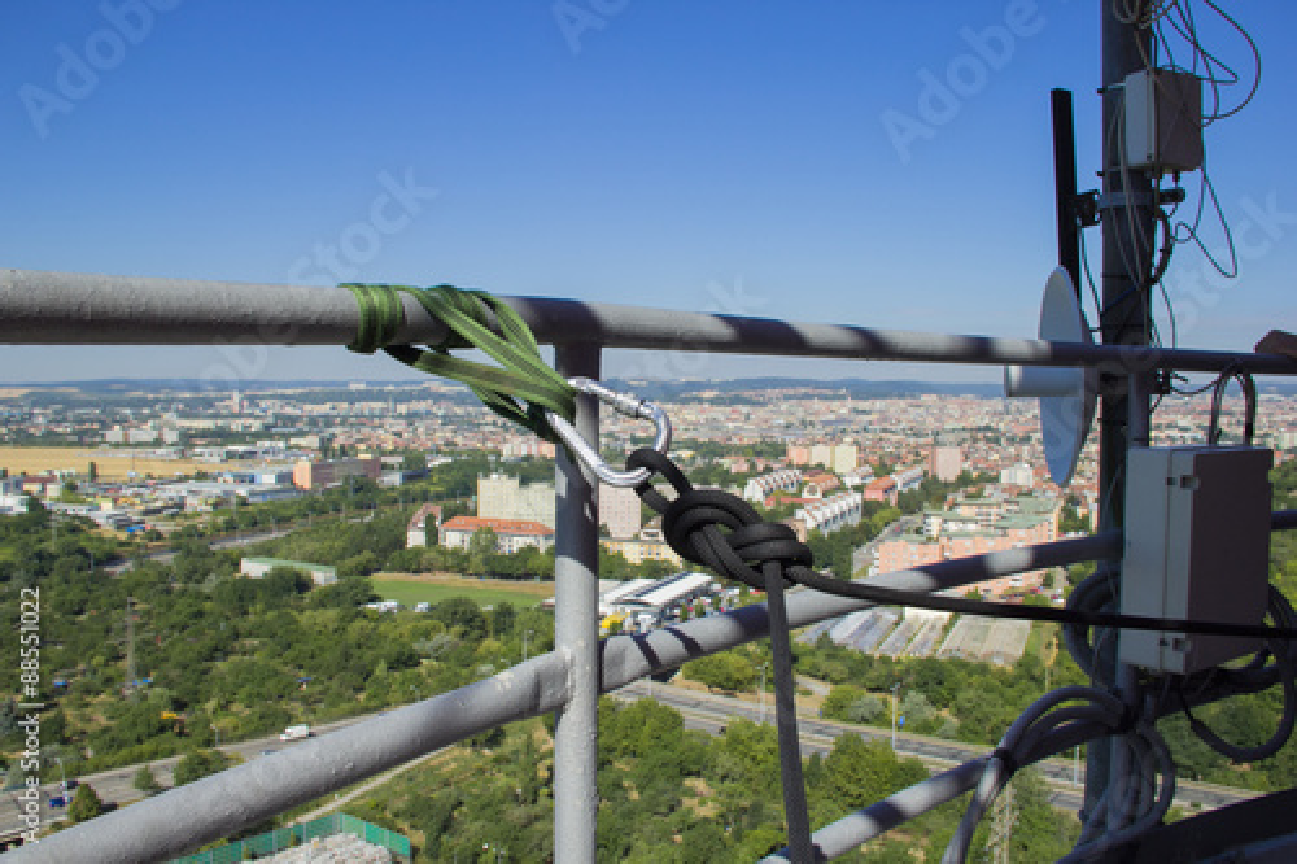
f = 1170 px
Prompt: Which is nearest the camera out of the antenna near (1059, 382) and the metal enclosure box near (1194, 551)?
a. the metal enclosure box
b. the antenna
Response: a

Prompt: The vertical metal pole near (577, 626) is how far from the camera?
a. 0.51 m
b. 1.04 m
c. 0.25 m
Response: b

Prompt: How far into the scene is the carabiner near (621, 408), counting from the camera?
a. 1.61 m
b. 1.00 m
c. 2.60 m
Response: b

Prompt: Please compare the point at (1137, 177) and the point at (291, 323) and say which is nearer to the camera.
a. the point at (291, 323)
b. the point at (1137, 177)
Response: a

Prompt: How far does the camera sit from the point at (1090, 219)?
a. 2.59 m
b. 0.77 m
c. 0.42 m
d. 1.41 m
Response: a

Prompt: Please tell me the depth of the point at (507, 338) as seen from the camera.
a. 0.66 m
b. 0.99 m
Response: b

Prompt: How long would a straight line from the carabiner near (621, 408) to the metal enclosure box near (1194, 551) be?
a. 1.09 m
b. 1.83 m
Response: a

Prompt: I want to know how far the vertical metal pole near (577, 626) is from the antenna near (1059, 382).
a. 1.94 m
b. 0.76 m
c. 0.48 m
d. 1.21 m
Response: d

